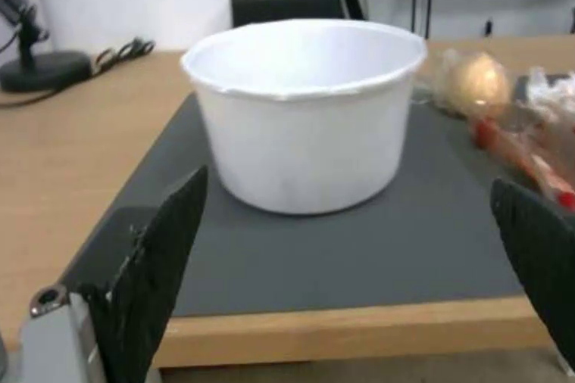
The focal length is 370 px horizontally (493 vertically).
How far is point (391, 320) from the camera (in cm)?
23.7
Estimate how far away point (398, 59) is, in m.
0.380
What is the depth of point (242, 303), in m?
0.249
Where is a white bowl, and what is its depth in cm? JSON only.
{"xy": [305, 98], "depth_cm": 26.9}
